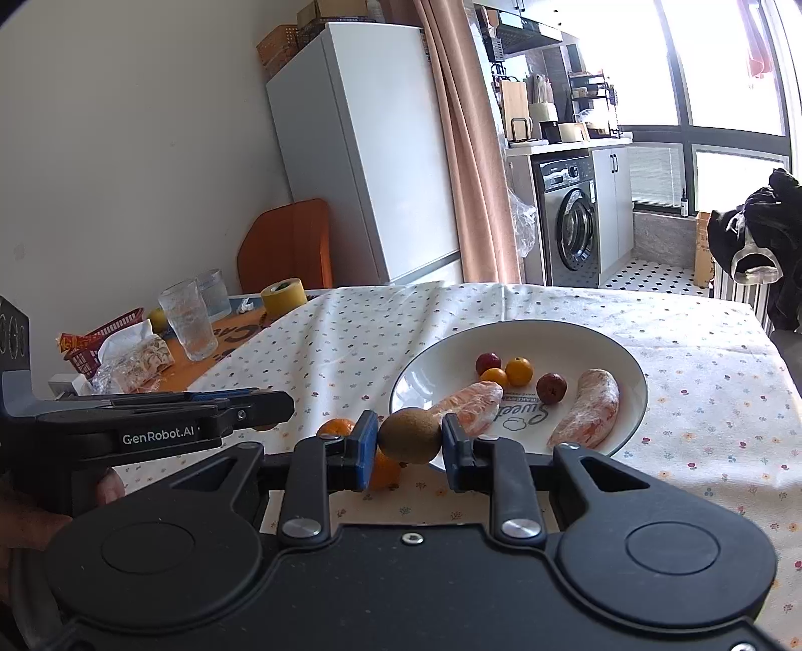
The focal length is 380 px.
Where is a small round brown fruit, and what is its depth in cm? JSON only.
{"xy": [552, 387], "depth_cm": 29.2}
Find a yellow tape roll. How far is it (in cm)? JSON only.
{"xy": [282, 297], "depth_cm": 63.5}
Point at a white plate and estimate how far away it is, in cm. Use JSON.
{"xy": [555, 346], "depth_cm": 34.5}
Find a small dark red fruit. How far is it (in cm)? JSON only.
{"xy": [488, 360], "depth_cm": 34.6}
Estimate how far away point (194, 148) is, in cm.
112.8
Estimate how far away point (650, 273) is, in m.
2.16
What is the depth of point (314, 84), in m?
0.99
